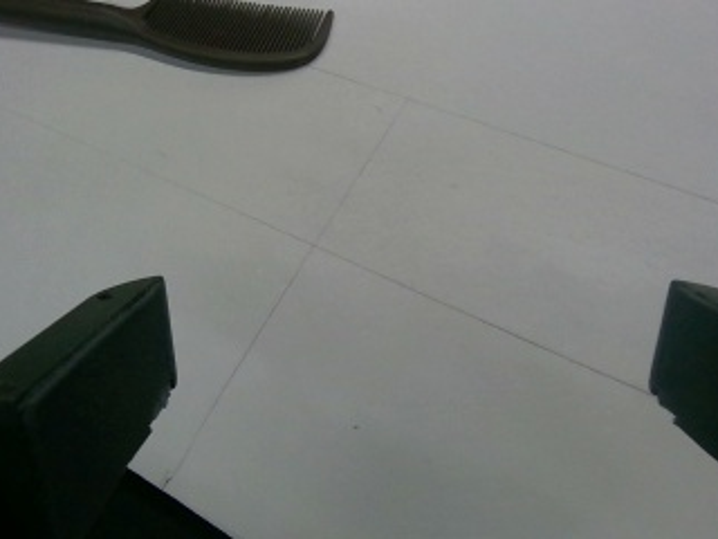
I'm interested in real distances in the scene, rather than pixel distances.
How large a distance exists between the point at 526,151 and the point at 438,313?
0.297 ft

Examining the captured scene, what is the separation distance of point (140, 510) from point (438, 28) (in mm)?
264

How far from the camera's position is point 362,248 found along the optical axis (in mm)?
210

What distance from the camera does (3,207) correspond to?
235 millimetres

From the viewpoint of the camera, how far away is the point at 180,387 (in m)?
0.189

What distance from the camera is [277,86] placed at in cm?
25.4

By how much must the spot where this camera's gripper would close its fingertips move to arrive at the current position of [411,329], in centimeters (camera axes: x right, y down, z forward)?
(1.1, 1.7, 8.0)

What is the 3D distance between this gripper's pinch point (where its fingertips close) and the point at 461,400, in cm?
8.4

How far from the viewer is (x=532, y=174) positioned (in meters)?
0.219

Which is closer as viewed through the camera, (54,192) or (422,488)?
(422,488)

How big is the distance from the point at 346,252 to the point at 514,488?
0.361 feet

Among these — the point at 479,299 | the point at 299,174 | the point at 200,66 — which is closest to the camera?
the point at 479,299

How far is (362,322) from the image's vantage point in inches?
7.69

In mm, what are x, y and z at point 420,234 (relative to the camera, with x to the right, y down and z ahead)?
(27, -15, 210)

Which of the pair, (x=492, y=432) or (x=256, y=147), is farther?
(x=256, y=147)

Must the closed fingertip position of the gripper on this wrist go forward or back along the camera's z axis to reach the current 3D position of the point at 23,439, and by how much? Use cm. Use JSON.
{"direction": "back", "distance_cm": 5.6}

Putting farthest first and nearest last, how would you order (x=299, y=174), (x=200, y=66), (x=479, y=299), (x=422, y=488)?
(x=200, y=66)
(x=299, y=174)
(x=479, y=299)
(x=422, y=488)

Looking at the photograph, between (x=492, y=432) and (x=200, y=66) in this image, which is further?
(x=200, y=66)

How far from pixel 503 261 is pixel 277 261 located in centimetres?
9.6

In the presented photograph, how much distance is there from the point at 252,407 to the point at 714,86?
0.852 ft

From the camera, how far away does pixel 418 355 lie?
188mm

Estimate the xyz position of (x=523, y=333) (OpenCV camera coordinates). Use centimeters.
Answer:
(6.4, 2.5, 18.8)

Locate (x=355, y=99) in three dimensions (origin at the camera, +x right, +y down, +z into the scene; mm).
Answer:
(-2, -85, 246)

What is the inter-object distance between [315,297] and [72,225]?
0.122m

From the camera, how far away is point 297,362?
7.50 inches

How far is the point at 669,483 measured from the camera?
162 mm

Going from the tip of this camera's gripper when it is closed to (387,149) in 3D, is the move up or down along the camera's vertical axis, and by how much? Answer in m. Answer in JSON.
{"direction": "up", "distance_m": 0.063}
